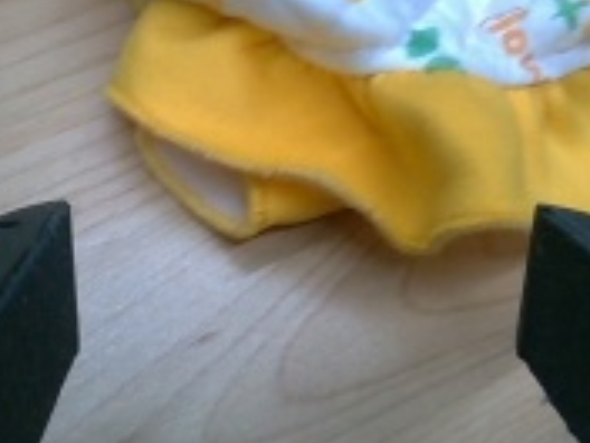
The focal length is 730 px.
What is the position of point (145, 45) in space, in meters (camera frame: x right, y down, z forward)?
(-0.029, -0.034, 0.140)

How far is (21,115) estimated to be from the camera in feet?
0.488

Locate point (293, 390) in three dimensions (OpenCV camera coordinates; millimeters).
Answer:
(-1, 29, 127)

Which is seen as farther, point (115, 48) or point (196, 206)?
point (115, 48)

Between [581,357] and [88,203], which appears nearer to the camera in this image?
[581,357]

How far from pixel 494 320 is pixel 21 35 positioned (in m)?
0.118

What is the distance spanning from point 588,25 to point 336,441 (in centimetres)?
9.6

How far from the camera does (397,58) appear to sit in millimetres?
135

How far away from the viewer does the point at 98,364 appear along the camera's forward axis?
0.124 m

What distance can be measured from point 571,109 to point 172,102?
8.4cm

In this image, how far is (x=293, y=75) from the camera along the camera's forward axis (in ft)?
0.470

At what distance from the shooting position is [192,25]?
0.140 meters

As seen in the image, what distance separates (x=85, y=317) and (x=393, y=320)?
0.184ft

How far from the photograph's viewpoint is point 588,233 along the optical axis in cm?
8.9

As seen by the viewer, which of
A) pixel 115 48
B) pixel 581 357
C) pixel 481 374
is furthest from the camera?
pixel 115 48

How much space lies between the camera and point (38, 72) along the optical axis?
0.510 ft

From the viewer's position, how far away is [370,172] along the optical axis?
0.445 ft

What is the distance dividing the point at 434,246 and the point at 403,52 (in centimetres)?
3.7

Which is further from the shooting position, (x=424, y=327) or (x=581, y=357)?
(x=424, y=327)

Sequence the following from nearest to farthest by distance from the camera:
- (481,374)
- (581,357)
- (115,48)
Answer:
(581,357)
(481,374)
(115,48)

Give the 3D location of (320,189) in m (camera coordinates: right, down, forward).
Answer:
(0.004, -0.006, 0.136)

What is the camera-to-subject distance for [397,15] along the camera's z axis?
5.41 inches

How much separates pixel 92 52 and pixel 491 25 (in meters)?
0.086
